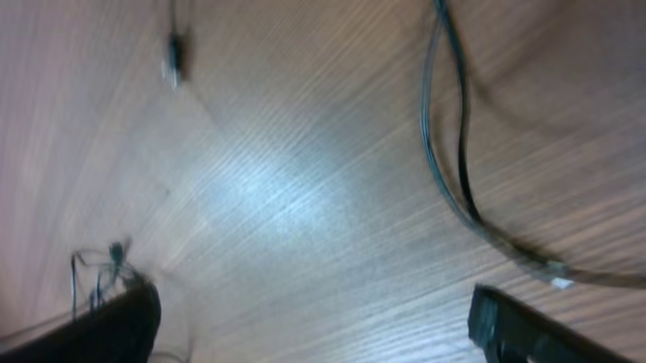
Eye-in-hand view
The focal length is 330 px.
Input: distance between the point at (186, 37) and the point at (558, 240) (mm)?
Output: Close to 245mm.
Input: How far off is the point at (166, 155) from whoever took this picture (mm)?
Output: 270mm.
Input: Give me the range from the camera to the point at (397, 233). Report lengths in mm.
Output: Depth: 189mm.
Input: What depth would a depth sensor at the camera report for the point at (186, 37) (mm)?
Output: Estimated at 219mm.
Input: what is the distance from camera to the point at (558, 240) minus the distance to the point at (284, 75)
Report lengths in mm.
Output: Close to -42mm.
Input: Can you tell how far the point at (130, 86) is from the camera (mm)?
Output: It's 264mm away.
